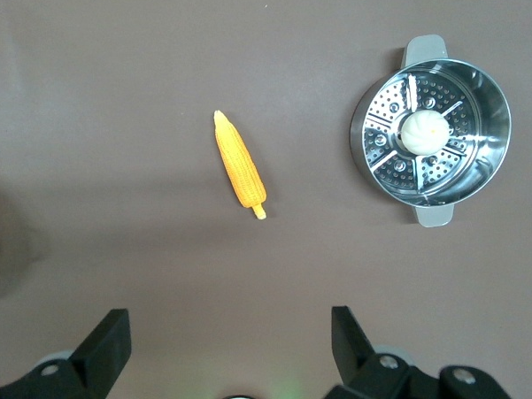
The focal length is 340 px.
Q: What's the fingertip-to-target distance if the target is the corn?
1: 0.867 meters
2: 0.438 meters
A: 2
